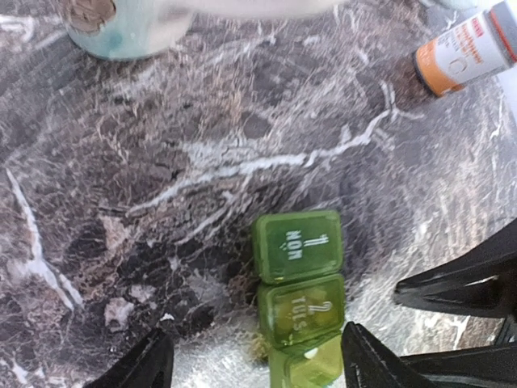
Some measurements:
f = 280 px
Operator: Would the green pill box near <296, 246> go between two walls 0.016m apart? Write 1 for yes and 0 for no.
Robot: 0
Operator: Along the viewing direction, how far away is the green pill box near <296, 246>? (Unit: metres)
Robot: Maybe 0.112m.
